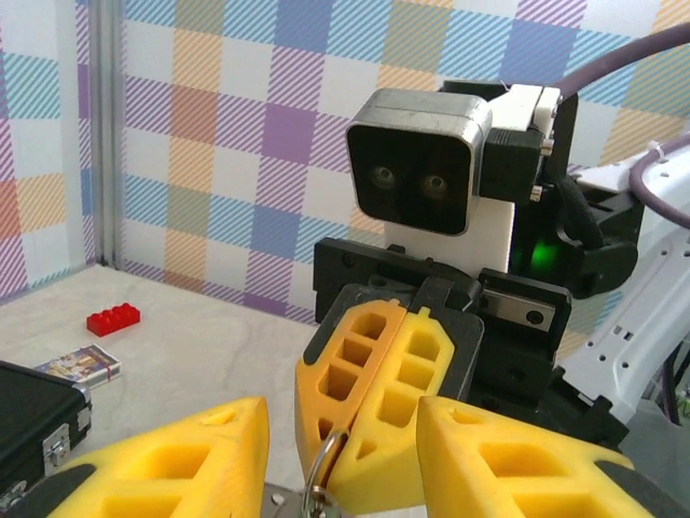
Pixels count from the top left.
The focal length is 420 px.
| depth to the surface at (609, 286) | 0.254 m |
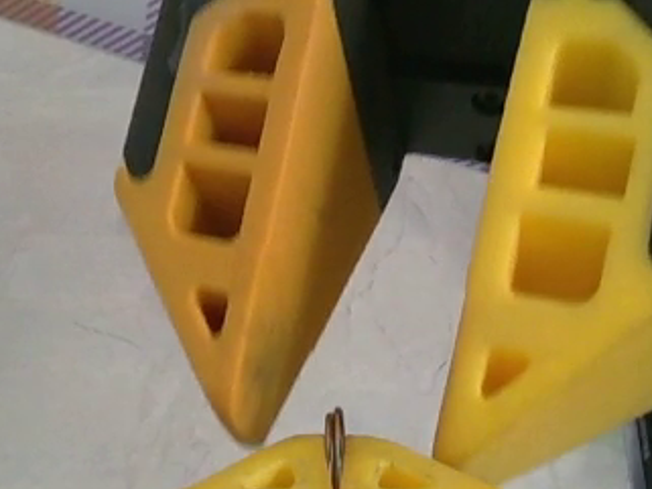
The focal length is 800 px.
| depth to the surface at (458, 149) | 0.157 m |
